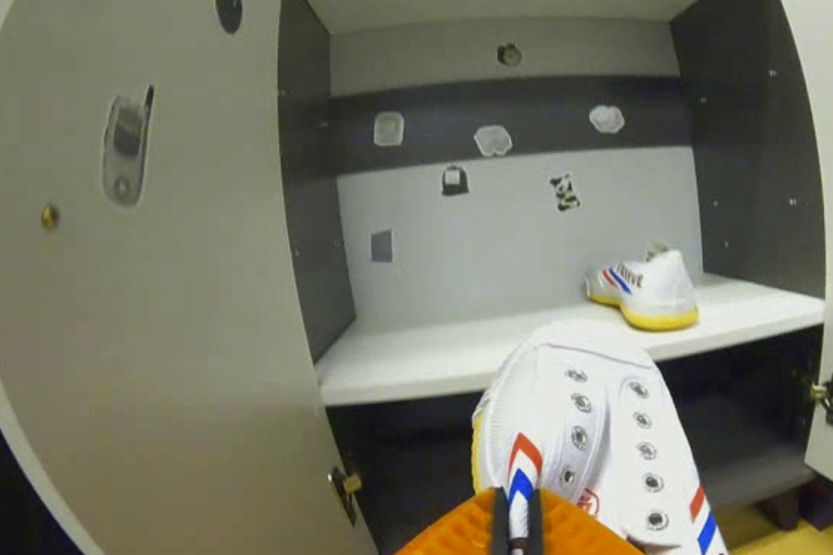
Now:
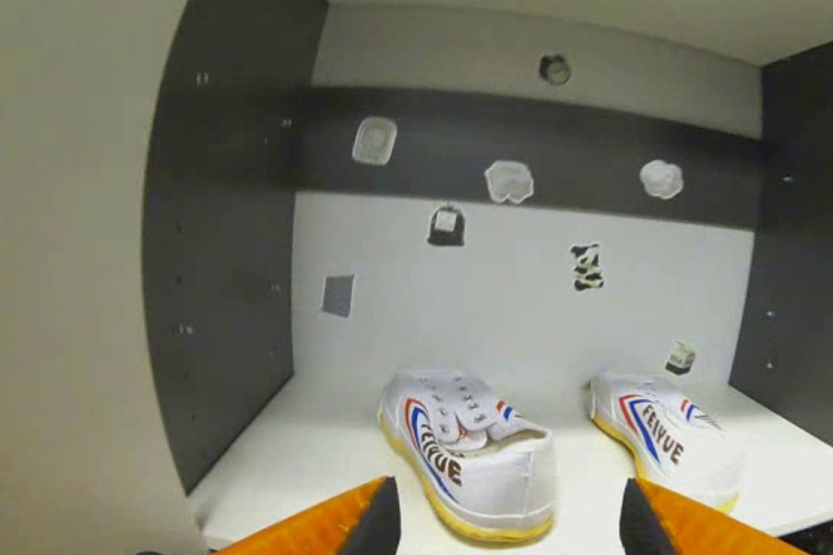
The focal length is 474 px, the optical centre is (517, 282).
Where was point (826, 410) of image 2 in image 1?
[774, 266]
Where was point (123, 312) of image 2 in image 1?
[279, 211]
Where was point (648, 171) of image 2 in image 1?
[595, 115]
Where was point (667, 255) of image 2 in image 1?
[625, 174]
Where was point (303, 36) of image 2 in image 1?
[321, 62]
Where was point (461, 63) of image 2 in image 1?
[438, 62]
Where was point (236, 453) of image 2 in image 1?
[332, 357]
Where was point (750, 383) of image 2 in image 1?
[718, 264]
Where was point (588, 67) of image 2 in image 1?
[533, 48]
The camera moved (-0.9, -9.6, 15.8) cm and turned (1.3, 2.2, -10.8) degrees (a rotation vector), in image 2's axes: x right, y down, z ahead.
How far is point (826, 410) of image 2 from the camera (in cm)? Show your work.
Same point in image 1: (774, 266)
Lens distortion: too large to triangulate
Depth by eye ≈ 36.8 cm
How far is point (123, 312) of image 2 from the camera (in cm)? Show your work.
Same point in image 1: (279, 211)
Lens distortion: too large to triangulate
Depth by eye ≈ 14.3 cm
